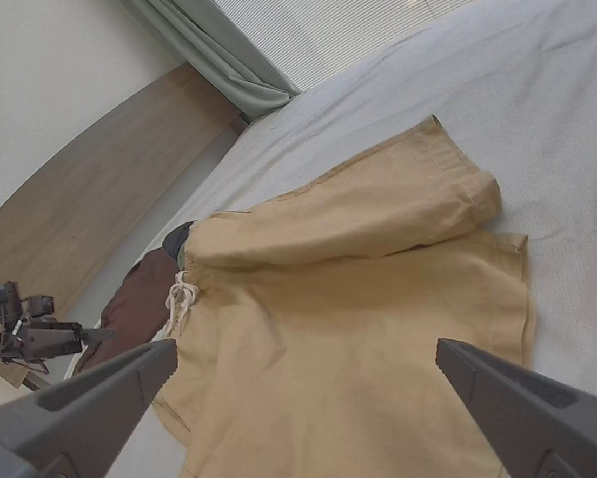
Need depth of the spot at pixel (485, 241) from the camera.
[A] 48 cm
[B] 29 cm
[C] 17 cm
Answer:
[C] 17 cm
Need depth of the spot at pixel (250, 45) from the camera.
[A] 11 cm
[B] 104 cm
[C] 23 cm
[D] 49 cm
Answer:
[B] 104 cm
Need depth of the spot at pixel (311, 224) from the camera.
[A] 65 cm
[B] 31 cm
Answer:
[B] 31 cm
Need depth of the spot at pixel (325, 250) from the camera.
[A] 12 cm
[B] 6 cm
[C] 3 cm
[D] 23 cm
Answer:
[D] 23 cm
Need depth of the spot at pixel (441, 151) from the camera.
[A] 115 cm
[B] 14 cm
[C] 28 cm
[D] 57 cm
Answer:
[C] 28 cm
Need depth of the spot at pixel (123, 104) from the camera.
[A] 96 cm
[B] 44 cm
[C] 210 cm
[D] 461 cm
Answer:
[A] 96 cm
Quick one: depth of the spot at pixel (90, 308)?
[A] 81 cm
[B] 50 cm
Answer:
[A] 81 cm
